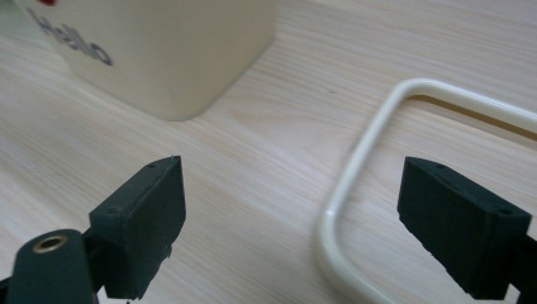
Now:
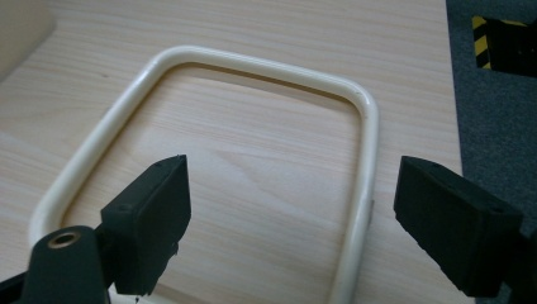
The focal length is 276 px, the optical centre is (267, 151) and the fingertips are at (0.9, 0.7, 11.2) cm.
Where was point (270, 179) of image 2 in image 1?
out of view
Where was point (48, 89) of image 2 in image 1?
[280, 94]
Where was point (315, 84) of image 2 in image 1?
out of view
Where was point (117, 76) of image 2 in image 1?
[343, 94]
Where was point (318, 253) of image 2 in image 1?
out of view
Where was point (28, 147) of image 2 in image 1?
[273, 148]
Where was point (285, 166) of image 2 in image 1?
out of view
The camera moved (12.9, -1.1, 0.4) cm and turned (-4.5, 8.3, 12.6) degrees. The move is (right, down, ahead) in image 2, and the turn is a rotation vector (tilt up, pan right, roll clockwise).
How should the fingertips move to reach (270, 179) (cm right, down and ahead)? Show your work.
Same point in image 1: out of view, so can't triangulate
Depth ~ 16.2 cm
Right of the camera = (x - centre x) * depth / focal length = (270 - 267) * 16.2 / 276 = 0.2 cm
Down from the camera = (y - centre y) * depth / focal length = (179 - 151) * 16.2 / 276 = 1.6 cm
From the fingertips = (right, down, depth) - fingertips = (0.2, 1.6, 16.2) - (0.9, 0.7, 11.2) = (-0.7, 0.9, 5.0) cm
Between the fingers? no
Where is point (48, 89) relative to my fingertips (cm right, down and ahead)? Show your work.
Same point in image 1: (280, 94)
Lens distortion: small
Without the rotation = (280, 94) rotated by (4.5, -8.3, -12.6) degrees = (225, 74)
Parallax in x = 225 - 48 = 177 px
Pixels from centre = 225 - 267 = -42 px
Depth = (focal length * move right - pixels from centre * move ahead) / parallax = (276 * 12.9 - (-42) * 0.4) / 177 = (3560.4 - (-16.8)) / 177 = 3577.2 / 177 = 20.2 cm
Right of the camera ~ -16.2 cm
Down from the camera ~ -4.6 cm
From the fingertips = (right, down, depth) - fingertips = (-16.2, -4.6, 20.2) - (0.9, 0.7, 11.2) = (-17.1, -5.3, 9.0) cm
Between the fingers? no
